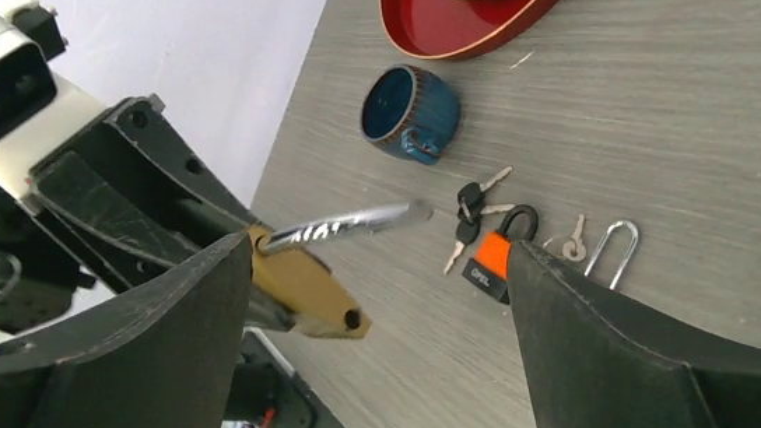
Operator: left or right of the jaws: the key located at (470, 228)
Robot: right
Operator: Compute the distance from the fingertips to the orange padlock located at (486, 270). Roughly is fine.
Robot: approx. 27 centimeters
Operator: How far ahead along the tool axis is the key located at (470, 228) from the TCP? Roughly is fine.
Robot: approx. 18 centimeters
